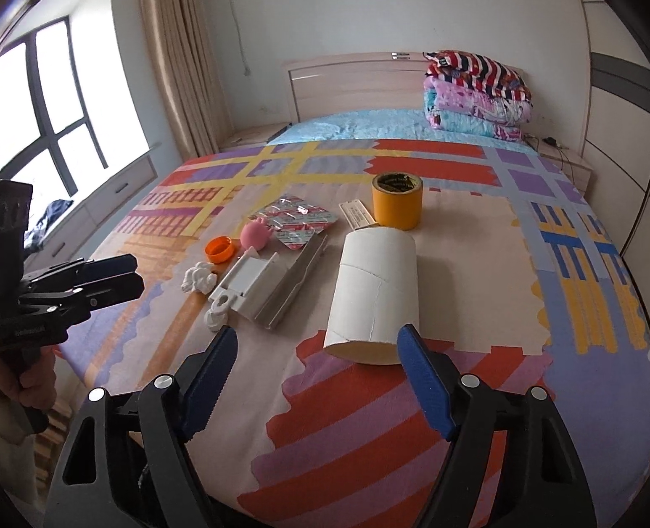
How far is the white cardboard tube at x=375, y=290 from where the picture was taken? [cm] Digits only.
15.4
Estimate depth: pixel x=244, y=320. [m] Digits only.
0.192
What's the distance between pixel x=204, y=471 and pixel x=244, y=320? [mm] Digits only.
120
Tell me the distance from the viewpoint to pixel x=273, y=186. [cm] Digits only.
33.7
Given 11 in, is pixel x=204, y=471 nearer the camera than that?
Yes
